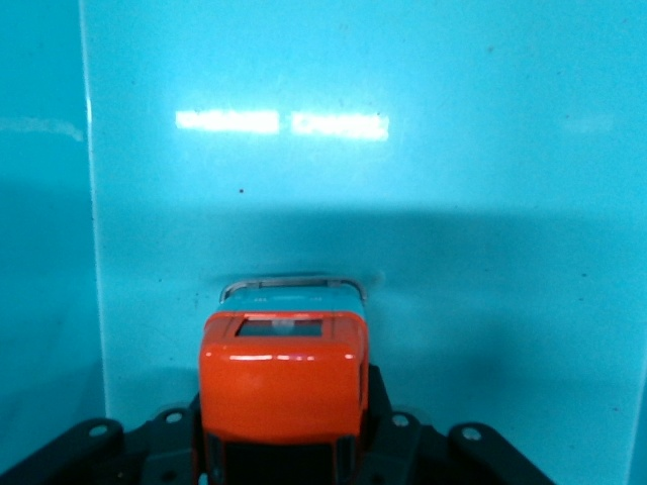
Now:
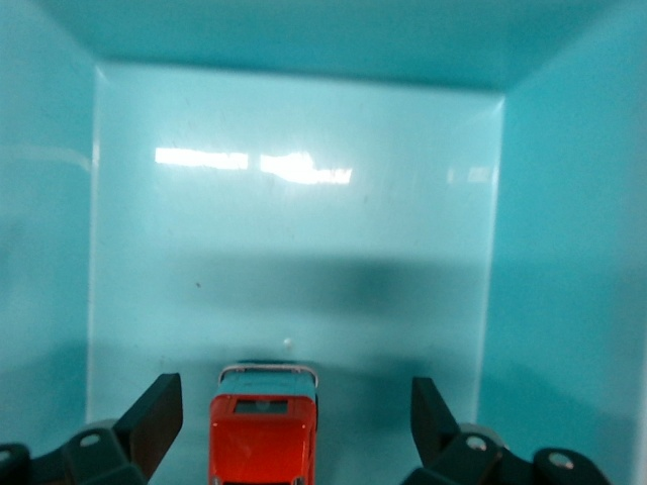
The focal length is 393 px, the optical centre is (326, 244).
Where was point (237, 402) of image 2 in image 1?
moved
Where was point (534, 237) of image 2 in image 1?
out of view
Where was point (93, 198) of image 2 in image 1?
[81, 60]
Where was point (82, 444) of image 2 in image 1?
on the gripper
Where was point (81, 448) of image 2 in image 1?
on the gripper
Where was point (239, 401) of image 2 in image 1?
moved
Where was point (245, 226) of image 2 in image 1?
[304, 96]
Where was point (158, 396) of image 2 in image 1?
on the gripper
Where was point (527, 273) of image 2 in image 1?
out of view
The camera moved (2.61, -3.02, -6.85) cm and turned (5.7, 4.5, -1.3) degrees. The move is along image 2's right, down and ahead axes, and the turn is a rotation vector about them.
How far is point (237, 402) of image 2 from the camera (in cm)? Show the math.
Match in image 1: it moved, so can't triangulate
Depth ≈ 17.8 cm
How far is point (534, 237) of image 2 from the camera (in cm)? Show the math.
Match in image 1: out of view, so can't triangulate
Depth ≈ 18.6 cm
